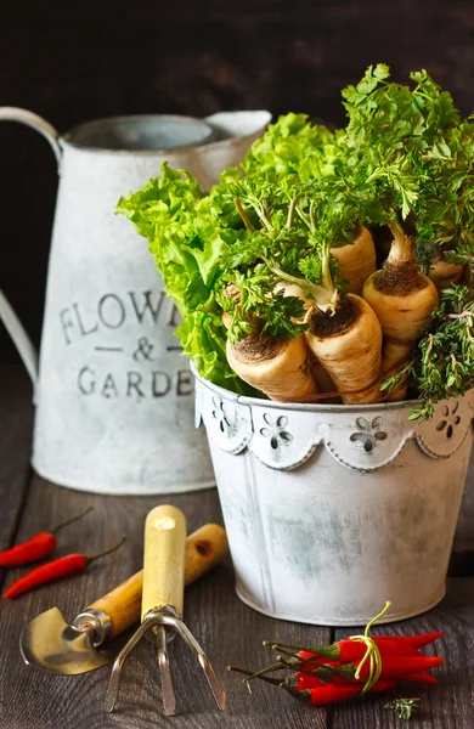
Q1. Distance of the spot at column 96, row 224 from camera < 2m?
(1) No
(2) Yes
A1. (2)

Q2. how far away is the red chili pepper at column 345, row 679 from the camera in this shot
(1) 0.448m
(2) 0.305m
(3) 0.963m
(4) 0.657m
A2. (3)

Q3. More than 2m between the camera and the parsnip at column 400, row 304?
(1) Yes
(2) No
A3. (2)

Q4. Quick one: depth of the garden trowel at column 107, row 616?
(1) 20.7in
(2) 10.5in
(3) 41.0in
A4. (3)

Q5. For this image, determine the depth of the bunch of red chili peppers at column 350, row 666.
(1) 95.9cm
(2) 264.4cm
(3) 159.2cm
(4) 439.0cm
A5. (1)

